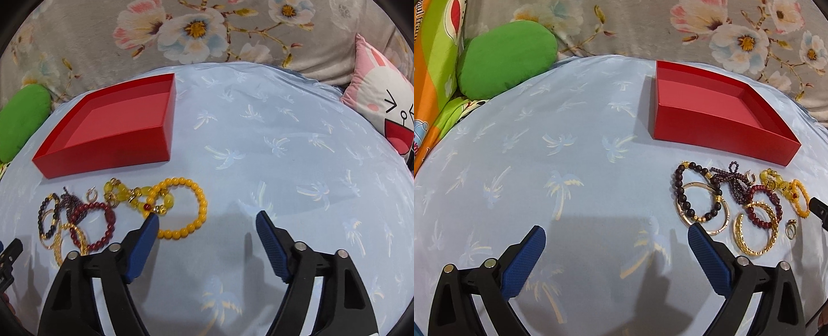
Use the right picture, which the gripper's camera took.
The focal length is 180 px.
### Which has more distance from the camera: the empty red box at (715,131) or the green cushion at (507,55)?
the green cushion

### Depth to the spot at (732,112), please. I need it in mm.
286 mm

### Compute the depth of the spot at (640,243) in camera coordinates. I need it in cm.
13.5 cm

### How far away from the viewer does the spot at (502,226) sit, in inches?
5.3 in

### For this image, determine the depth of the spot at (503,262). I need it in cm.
6.2 cm

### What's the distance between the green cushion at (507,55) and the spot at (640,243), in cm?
53.8 cm

